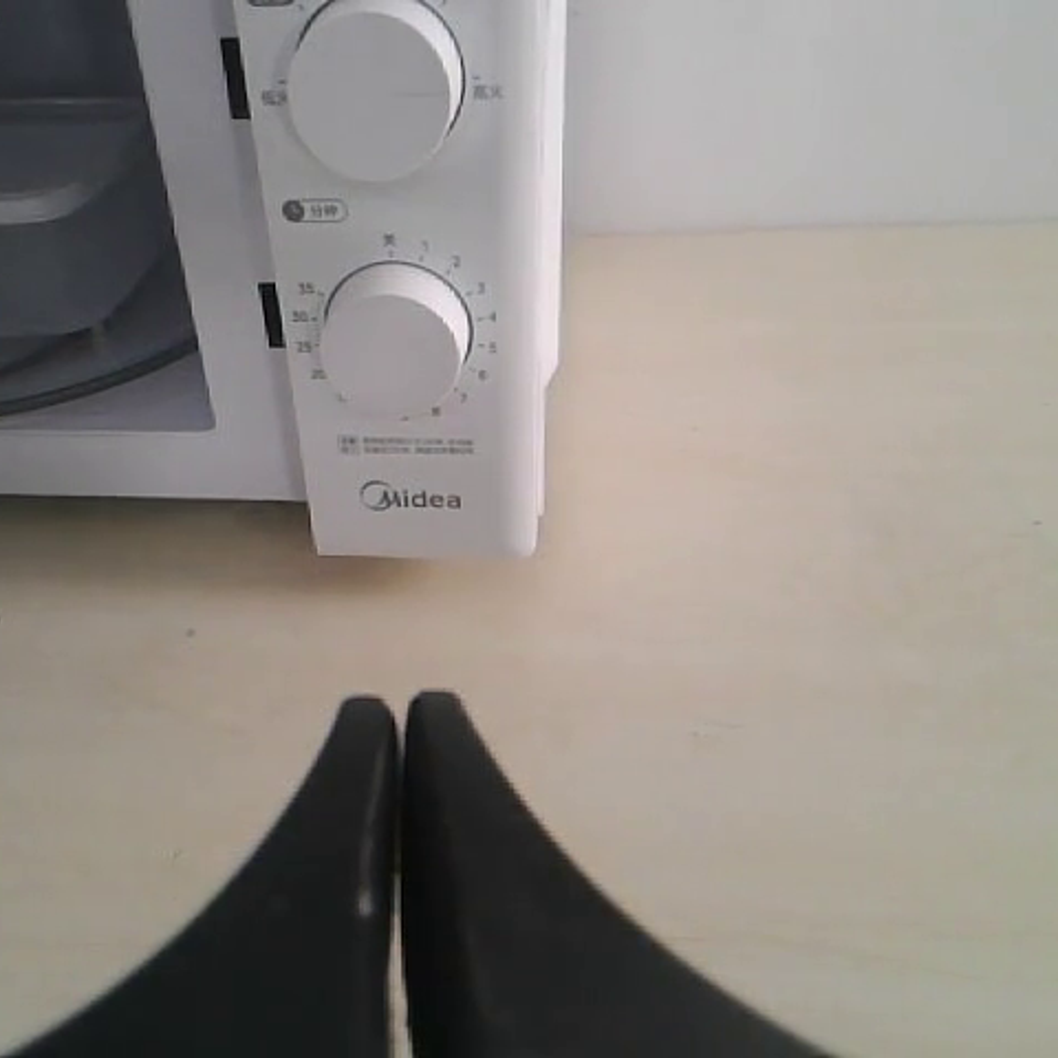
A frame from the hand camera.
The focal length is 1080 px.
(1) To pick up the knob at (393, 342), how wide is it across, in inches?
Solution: 1.7 inches
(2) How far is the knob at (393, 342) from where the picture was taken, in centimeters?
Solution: 32.0 centimeters
